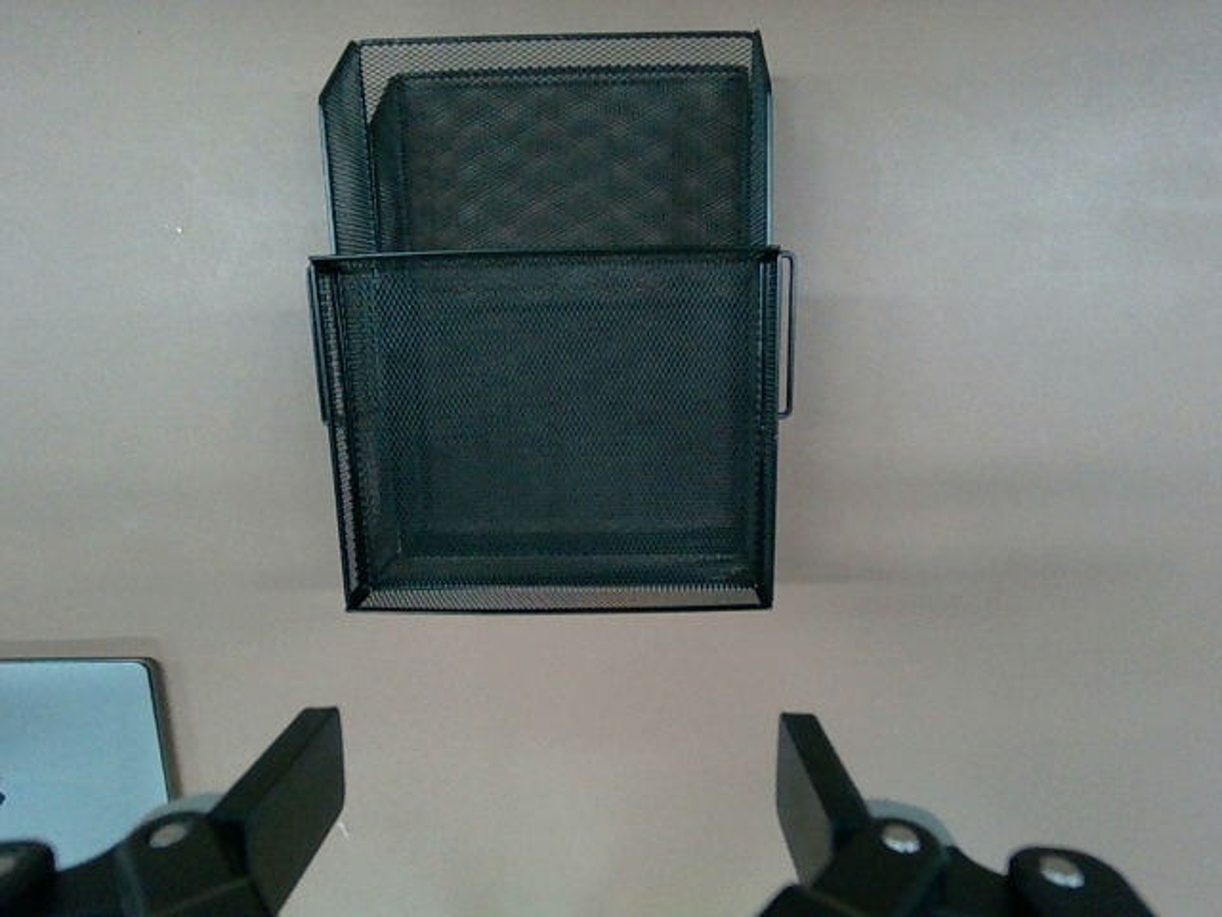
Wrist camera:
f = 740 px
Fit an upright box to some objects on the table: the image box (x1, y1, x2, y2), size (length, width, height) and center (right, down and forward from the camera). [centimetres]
black wire mesh basket: [311, 248, 783, 611]; [25.0, 21.3, 14.3]; [-3.0, -2.0, 48.4] cm

